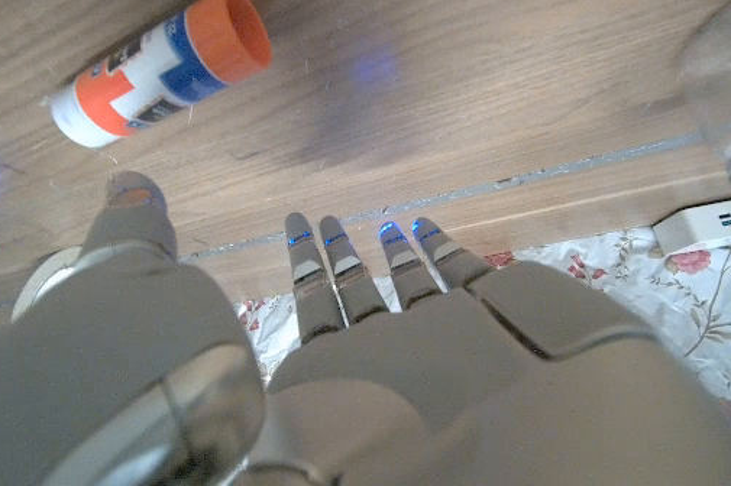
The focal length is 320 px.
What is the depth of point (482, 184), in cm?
29.0
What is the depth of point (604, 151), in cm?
26.1
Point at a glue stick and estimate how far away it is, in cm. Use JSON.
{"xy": [203, 51], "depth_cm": 11.3}
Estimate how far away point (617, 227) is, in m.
0.464
